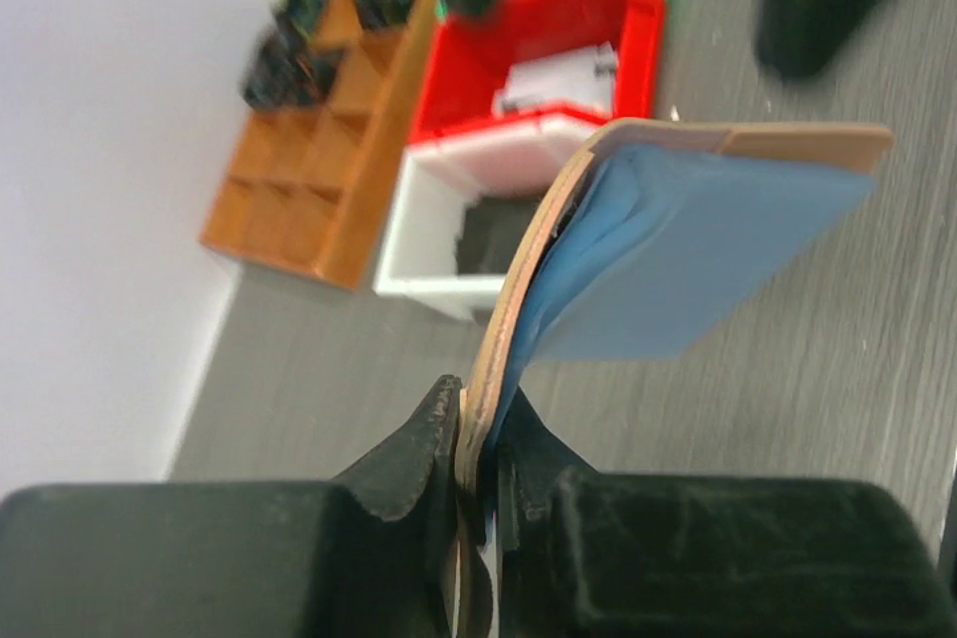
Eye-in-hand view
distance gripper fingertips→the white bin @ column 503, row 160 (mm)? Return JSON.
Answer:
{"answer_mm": 305}
